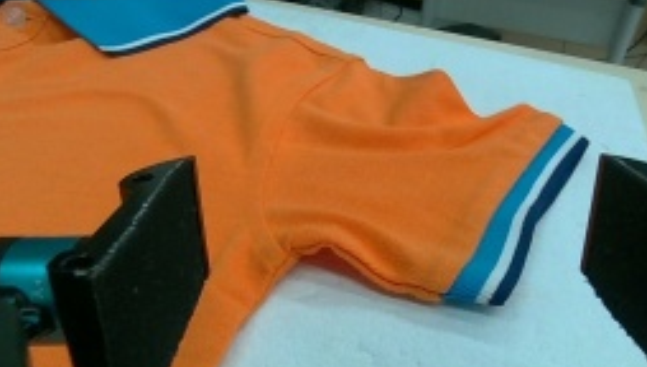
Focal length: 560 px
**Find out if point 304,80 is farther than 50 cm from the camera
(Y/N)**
N

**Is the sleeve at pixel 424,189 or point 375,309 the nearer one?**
I'd say point 375,309.

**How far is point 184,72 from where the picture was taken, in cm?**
Close to 30.0 cm.

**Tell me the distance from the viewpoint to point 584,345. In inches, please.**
About 6.6 in from the camera.

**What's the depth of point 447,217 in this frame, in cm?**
It's 20.6 cm away.

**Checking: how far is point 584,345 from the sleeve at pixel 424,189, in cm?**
It's about 8.3 cm.

